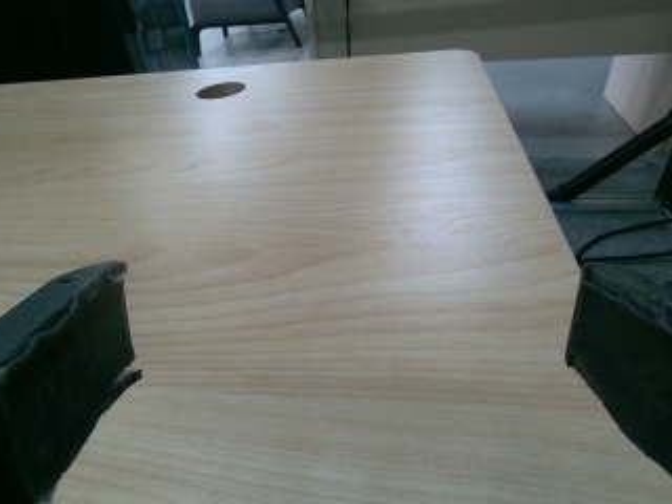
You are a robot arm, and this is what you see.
Input: Guess how far the spot at (267, 185) is from the lens.
Output: 28.3cm
Input: For the log: distance between the spot at (603, 32) and the spot at (57, 444)?
Output: 179.4cm
Input: In three-dimensional space, how far apart are the spot at (28, 137) and the spot at (131, 288)?
Output: 27.9cm
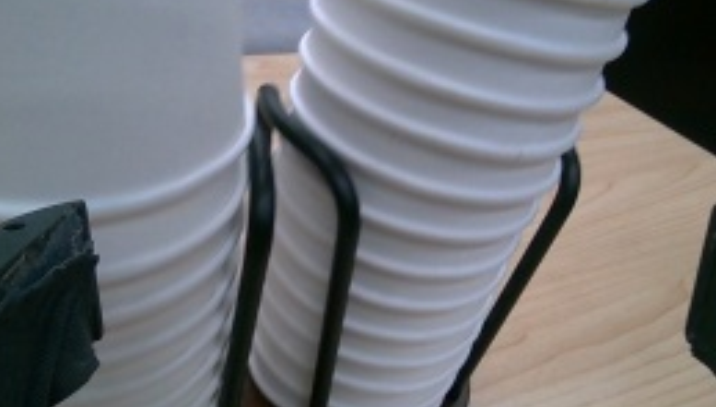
Input: Guess how far the spot at (642, 78) is from the lens.
Output: 130.2cm
Input: For the log: distance between the spot at (31, 159) and the spot at (341, 167)?
Output: 8.0cm
Input: In three-dimensional space, how far apart are the spot at (642, 150) and the spot at (377, 114)?
Output: 44.2cm
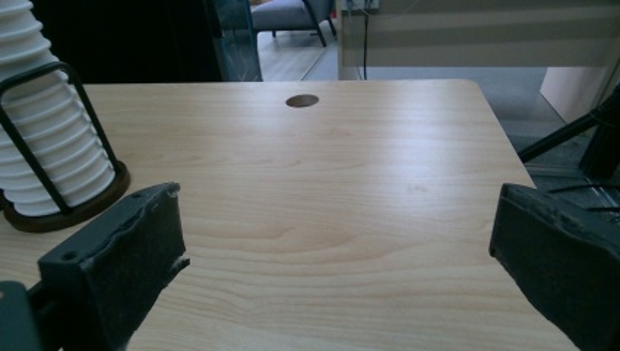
Input: Guess how far the spot at (280, 202) is from the lens.
Output: 28.5cm
Input: For the log: distance between the spot at (575, 328) and the spot at (528, 85)?
Output: 252.2cm
Input: In three-dimensional space, how far apart are the spot at (280, 202) and the spot at (123, 48)?
Output: 150.1cm
